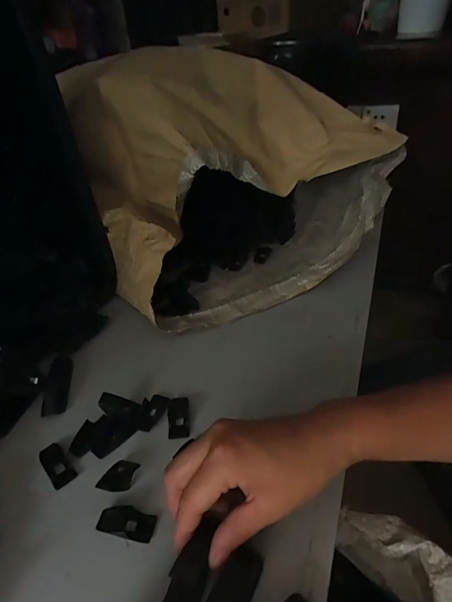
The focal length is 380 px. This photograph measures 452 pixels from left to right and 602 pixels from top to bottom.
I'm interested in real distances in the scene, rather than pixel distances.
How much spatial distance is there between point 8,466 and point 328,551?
26.1 centimetres

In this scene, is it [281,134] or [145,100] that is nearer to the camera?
[145,100]

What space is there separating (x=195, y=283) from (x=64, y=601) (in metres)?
0.349

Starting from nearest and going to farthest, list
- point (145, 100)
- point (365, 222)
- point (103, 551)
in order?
point (103, 551), point (145, 100), point (365, 222)

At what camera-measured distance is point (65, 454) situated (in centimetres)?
32.4

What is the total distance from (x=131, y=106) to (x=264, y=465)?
365 mm

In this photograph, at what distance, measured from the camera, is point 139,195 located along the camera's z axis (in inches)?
18.96

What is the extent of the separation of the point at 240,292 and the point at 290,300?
2.63 inches

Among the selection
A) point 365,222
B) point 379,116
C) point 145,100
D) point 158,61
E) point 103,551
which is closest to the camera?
point 103,551

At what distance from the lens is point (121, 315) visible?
0.462 m

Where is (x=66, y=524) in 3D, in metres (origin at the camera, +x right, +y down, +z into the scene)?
(-0.119, 0.167, 0.280)

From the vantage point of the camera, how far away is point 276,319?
1.455 ft

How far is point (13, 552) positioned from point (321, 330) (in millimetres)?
337

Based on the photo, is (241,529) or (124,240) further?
(124,240)

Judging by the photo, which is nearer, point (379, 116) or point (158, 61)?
point (158, 61)

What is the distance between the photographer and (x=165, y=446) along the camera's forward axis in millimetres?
324

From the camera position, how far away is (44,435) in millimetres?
336

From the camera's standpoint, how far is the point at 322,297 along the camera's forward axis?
46.1cm

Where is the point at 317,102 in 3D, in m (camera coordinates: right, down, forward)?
(0.116, -0.251, 0.477)

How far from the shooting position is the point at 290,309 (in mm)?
456

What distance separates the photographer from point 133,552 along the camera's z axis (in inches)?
10.27

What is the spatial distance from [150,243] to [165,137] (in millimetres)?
112

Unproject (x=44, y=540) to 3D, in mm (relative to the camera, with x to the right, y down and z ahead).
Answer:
(-132, 174, 273)
